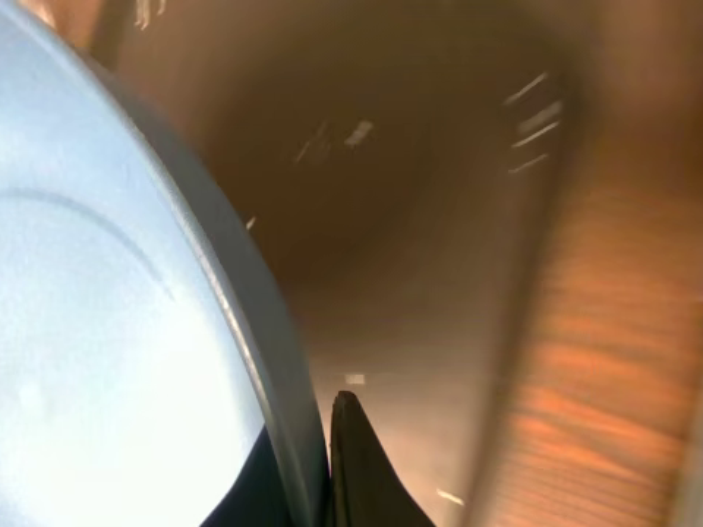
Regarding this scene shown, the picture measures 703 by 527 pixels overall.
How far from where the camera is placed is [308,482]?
2.55 inches

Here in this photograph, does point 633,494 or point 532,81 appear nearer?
point 633,494

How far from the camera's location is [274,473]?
6.3 cm

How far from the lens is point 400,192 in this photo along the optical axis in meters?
0.271

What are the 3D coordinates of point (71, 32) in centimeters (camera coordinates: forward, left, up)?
(33.2, 20.9, 17.3)

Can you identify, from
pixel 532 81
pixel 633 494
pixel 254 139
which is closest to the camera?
pixel 633 494

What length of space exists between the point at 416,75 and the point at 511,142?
0.066 m

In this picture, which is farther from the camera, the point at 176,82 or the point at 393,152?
the point at 176,82

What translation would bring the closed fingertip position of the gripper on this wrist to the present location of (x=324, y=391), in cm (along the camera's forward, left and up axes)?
(17.1, 0.6, -3.7)

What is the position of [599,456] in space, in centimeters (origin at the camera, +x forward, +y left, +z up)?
(24.0, -11.9, -9.3)

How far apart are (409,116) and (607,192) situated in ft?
0.360

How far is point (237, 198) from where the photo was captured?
0.289 m

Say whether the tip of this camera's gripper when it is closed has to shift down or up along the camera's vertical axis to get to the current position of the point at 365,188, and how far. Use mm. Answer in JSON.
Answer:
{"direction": "up", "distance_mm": 78}

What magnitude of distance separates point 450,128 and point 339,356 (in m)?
0.141

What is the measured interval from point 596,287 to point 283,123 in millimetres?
195

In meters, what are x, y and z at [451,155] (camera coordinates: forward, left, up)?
(0.268, -0.054, 0.059)

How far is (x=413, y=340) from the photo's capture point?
10.25 inches

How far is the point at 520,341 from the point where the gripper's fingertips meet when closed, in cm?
18.6

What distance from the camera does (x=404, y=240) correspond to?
26.7cm

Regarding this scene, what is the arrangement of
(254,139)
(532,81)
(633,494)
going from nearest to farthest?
(633,494) < (532,81) < (254,139)

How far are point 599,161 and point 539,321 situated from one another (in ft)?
0.287

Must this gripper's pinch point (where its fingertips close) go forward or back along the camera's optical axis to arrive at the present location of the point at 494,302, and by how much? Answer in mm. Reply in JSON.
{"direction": "forward", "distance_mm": 160}

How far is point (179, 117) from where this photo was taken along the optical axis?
304mm

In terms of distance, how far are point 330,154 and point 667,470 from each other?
230 millimetres

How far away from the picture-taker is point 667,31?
25.7cm

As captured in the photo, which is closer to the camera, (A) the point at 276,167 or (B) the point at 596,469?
(B) the point at 596,469

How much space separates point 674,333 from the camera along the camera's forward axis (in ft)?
0.788
